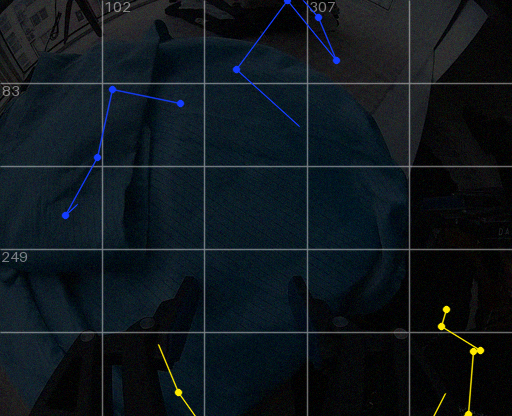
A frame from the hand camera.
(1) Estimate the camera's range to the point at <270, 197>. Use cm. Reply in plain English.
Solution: The point at <270, 197> lies at roughly 13.9 cm from the camera.
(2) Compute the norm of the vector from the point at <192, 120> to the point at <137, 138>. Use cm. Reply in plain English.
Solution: The distance separating the point at <192, 120> and the point at <137, 138> is roughly 4.5 cm.
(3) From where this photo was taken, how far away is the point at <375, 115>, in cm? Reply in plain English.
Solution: The z-distance from the camera to the point at <375, 115> is 21.9 cm.
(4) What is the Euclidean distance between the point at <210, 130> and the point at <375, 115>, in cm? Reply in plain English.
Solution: The real-world distance between the point at <210, 130> and the point at <375, 115> is approximately 20.4 cm.
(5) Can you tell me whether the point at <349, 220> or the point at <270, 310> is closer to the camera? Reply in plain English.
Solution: Out of the point at <349, 220> and the point at <270, 310>, closest to the camera is the point at <270, 310>.
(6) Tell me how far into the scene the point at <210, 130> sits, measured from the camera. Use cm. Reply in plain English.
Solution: The range from the camera to the point at <210, 130> is 14.7 cm.
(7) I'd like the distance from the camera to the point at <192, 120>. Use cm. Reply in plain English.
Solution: The point at <192, 120> lies at roughly 14.8 cm from the camera.
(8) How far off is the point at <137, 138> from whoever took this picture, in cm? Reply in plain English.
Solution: The range from the camera to the point at <137, 138> is 14.0 cm.
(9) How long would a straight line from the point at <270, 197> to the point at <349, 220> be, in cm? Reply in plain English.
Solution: The 3D distance between the point at <270, 197> and the point at <349, 220> comes to 5.7 cm.
